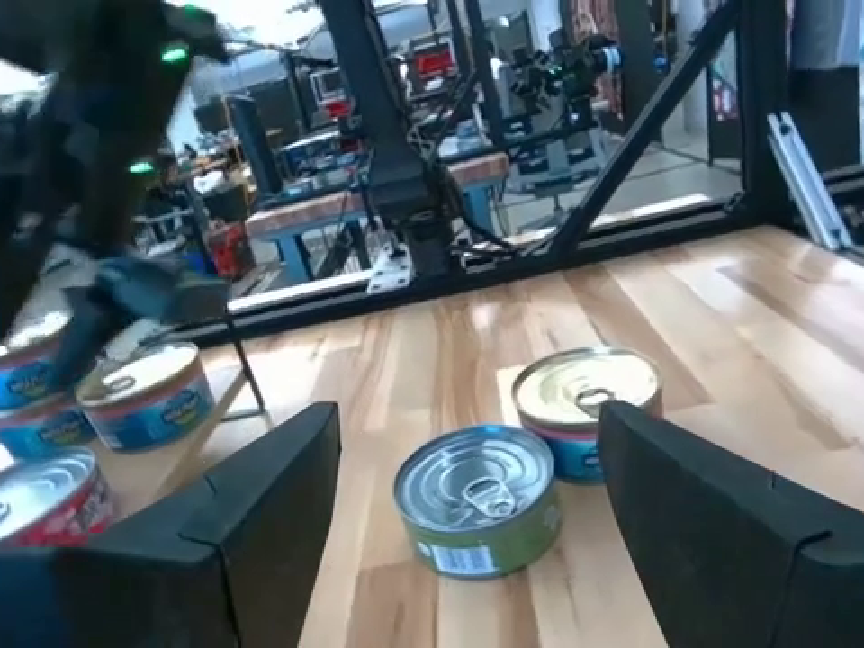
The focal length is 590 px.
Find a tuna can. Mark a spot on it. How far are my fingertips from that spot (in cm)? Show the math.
Where the fingertips would meet: pixel (477, 431), depth ≈ 11.0 cm
Tuna can: pixel (477, 503), depth ≈ 28.6 cm
Ahead = object depth - fingertip depth = 28.6 - 11.0 = 17.6 cm
Right of the fingertips ≈ 1.7 cm
Down from the fingertips ≈ 6.6 cm
Distance = sqrt(ahead^2 + right^2 + down^2) = sqrt(17.6^2 + 1.7^2 + 6.6^2) = 18.9 cm
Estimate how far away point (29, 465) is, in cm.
34.0
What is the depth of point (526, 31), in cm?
290.7
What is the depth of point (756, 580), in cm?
6.4
